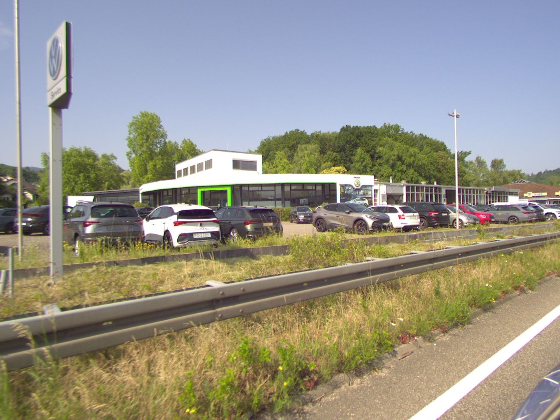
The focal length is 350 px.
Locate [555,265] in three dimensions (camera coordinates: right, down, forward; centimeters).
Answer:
(609, 118, 778)

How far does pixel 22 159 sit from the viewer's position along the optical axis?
8.22m

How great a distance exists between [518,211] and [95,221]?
92.5ft

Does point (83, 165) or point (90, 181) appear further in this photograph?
point (90, 181)

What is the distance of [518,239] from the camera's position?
8.15 metres

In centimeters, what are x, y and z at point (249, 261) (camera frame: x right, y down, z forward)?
(-83, 136, 945)

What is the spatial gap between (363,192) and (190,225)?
3024 cm

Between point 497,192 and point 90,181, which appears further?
point 497,192

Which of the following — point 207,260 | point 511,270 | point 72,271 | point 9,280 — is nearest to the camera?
point 511,270

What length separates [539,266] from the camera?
7.26 m

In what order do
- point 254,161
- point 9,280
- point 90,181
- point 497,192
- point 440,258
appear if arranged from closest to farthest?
point 440,258, point 9,280, point 254,161, point 90,181, point 497,192

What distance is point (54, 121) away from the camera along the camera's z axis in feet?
22.4

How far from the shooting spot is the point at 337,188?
37.3m

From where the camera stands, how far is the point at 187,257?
9.24 meters

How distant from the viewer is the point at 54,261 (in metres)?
6.78

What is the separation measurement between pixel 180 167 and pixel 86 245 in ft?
198

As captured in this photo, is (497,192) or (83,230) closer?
(83,230)

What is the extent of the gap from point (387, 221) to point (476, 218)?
8329 millimetres

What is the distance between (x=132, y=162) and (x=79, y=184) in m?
11.4

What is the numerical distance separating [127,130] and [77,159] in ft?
37.8

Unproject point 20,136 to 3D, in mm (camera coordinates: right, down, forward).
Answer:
(-6100, -1661, 8053)

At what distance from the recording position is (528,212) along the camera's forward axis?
84.2ft

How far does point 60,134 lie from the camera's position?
6.90 metres
